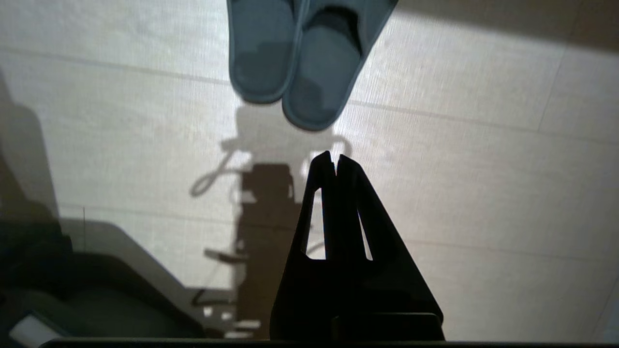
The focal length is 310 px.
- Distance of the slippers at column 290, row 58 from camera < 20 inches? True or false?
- true
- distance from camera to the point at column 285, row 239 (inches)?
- 18.5 inches
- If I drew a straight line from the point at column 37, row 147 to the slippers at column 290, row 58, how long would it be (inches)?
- 13.9 inches
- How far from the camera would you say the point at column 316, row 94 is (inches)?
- 15.6 inches
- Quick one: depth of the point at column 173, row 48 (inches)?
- 15.3 inches
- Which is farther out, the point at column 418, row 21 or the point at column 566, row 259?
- the point at column 566, row 259
